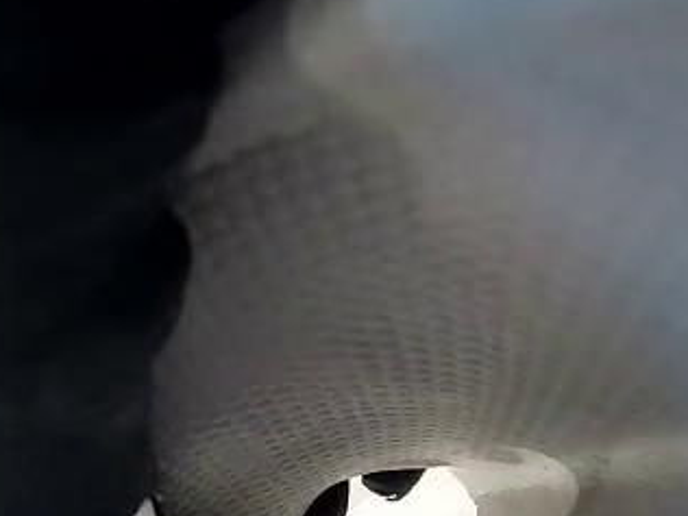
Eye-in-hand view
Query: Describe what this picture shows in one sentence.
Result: It is a blurry close-up of a greyish surface with a fine mesh-like or ribbed texture, with a very dark area on the left and a bright white patch with black shapes at the bottom.
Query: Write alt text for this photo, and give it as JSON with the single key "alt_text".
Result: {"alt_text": "Blurry close-up of a grey, mesh-textured surface beside a dark area, with a bright black-and-white patch below"}
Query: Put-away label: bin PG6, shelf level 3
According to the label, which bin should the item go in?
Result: It should go in bin PG6.
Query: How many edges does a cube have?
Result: 12 edges
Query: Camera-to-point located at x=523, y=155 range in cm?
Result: 7.0 cm
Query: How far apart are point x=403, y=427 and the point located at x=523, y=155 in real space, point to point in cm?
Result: 4.7 cm
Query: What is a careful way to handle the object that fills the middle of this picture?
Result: Grip it lightly at first, and squeeze harder only if it starts to slip.
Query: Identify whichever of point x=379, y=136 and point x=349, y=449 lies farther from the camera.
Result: Point x=349, y=449
